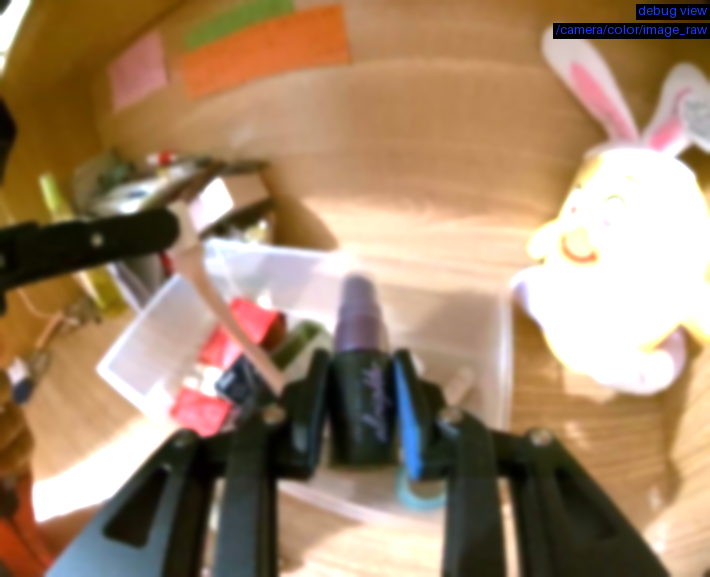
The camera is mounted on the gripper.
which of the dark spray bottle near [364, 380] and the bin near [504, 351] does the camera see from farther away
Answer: the bin
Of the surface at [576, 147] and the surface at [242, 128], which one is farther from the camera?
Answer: the surface at [242, 128]
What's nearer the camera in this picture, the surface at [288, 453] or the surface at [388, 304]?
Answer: the surface at [288, 453]
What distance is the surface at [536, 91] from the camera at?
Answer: 178 mm
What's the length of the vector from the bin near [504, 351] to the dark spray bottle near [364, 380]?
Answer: 89 mm
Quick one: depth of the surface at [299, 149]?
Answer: 289 mm
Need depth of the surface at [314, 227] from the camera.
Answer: 350 mm
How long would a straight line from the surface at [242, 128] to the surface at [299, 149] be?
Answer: 77 mm
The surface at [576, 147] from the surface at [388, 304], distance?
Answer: 229 mm
